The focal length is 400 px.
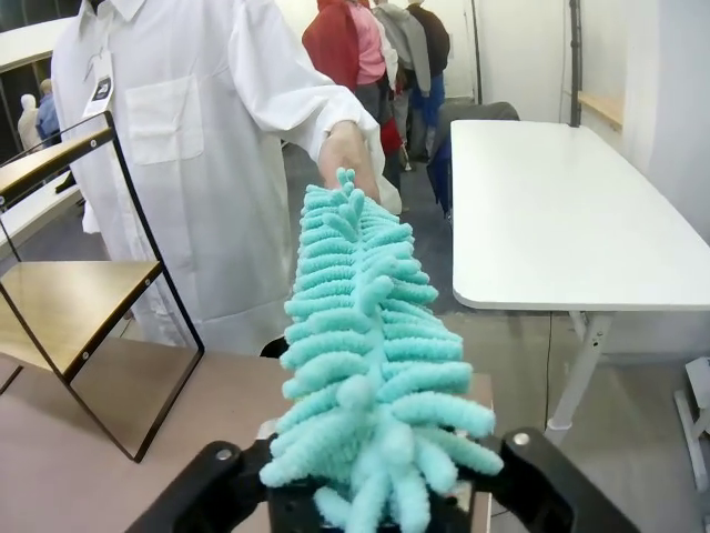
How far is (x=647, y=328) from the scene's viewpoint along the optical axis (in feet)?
4.236

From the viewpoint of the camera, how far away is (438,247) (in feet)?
7.384

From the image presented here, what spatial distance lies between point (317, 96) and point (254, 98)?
0.090 metres

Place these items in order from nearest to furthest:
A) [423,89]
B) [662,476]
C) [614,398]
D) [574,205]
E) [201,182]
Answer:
1. [201,182]
2. [574,205]
3. [662,476]
4. [614,398]
5. [423,89]

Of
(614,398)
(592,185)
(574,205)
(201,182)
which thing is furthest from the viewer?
(614,398)

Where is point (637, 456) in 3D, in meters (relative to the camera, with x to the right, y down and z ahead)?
(0.983, 0.633, 1.041)

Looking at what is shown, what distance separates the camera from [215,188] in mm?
588

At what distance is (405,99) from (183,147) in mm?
2988

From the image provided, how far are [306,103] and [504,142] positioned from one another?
3.007ft

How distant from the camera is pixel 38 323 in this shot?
387 millimetres

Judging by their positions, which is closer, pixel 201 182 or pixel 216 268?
pixel 201 182

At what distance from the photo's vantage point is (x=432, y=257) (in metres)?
2.176

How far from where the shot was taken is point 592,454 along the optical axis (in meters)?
1.101

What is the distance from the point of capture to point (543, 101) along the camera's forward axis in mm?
3208

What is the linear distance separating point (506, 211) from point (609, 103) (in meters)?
1.725

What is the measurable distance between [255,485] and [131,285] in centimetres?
41.4

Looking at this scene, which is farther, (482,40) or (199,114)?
(482,40)

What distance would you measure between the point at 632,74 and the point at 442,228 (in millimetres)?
1521

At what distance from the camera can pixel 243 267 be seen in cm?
66.8

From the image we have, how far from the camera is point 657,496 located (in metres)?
0.898

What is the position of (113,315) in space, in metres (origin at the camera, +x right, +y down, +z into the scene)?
(-0.267, 0.045, 0.385)

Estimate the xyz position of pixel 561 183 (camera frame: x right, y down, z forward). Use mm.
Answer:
(527, -233, 910)

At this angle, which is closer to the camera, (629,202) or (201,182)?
(201,182)
